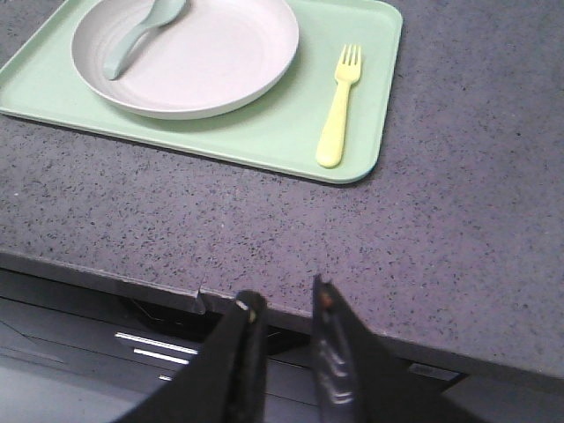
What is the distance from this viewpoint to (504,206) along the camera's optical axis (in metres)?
0.358

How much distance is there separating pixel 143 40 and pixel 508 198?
0.390m

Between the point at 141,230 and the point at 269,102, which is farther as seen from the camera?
the point at 269,102

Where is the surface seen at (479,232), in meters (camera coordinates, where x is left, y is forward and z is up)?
(-0.158, 0.345, -0.024)

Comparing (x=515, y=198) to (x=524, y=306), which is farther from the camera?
(x=515, y=198)

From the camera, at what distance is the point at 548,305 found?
1.023ft

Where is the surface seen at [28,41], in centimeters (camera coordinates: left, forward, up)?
(26.2, 45.8, 16.7)

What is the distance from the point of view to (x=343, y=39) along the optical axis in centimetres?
47.9

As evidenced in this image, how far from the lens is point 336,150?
38.0cm

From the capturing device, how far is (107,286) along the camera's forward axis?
337 millimetres

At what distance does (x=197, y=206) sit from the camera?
0.360m

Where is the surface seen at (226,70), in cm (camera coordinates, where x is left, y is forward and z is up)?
(5.4, 44.7, 13.4)

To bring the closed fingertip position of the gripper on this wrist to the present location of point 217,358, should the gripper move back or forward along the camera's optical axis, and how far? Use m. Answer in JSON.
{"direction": "back", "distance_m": 0.037}

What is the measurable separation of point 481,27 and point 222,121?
31.7 cm

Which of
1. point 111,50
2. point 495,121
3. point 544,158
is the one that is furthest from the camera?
point 111,50

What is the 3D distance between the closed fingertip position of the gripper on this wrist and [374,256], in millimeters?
228

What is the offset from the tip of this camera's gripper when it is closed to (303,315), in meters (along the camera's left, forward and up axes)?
(-0.014, 0.192, -0.049)

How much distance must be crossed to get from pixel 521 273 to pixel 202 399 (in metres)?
0.323

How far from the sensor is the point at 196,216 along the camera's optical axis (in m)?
0.354

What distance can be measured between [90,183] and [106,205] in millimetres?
29

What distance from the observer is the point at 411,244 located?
0.339 metres

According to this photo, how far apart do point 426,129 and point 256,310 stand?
352 mm

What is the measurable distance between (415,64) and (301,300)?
0.945 feet

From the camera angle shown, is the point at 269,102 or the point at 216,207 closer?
the point at 216,207

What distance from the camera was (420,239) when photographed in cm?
34.2

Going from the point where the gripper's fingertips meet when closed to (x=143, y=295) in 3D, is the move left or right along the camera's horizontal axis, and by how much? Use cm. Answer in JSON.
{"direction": "left", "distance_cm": 10.7}

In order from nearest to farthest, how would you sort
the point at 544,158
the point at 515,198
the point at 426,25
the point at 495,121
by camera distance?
the point at 515,198 < the point at 544,158 < the point at 495,121 < the point at 426,25
